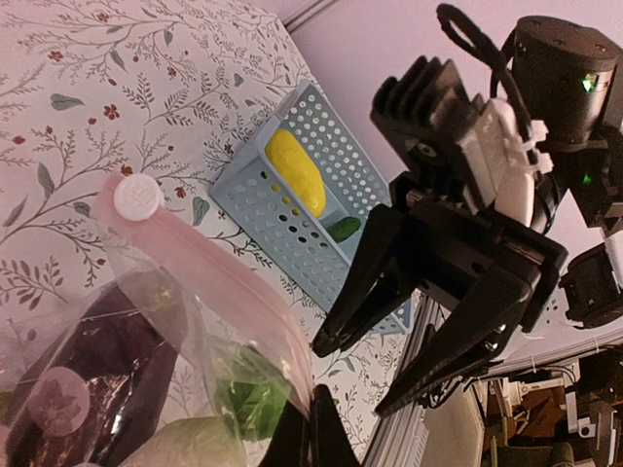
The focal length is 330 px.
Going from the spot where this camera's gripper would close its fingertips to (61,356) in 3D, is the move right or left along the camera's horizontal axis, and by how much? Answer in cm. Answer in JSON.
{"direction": "left", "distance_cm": 15.3}

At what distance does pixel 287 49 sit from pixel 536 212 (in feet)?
1.954

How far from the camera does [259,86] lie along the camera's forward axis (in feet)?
1.521

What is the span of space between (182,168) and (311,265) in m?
0.162

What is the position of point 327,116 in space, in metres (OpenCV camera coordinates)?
(0.026, -0.153, 0.435)

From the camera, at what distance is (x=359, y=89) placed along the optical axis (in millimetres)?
690

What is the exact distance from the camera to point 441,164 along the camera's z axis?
0.327 feet

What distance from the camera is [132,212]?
9.5 centimetres

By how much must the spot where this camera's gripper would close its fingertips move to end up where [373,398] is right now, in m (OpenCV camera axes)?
(0.090, 0.184, 0.324)

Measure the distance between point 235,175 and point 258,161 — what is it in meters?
0.036

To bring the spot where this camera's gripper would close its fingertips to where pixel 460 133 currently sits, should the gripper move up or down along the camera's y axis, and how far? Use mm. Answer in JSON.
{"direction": "up", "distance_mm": 78}

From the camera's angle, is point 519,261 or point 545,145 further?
point 545,145

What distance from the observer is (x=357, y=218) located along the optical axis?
1.608 feet

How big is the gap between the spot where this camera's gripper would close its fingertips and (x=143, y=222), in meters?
0.076

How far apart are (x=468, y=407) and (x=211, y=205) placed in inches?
34.10

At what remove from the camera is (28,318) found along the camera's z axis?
15.1 centimetres

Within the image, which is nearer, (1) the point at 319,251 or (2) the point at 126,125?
(2) the point at 126,125

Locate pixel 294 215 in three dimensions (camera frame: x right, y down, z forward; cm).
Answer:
(-1.3, -1.2, 30.0)

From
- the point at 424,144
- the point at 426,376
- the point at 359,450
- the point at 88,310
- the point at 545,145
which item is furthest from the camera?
the point at 359,450

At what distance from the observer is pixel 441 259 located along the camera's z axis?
16.7 centimetres

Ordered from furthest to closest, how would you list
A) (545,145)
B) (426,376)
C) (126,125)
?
(126,125)
(545,145)
(426,376)

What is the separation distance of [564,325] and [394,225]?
0.388m

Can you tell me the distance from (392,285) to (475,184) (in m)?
0.098

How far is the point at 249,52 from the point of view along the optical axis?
18.80 inches

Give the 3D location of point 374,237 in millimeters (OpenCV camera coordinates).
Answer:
(32, 4, 158)

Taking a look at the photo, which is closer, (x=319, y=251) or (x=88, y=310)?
(x=88, y=310)

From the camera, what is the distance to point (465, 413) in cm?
71.8
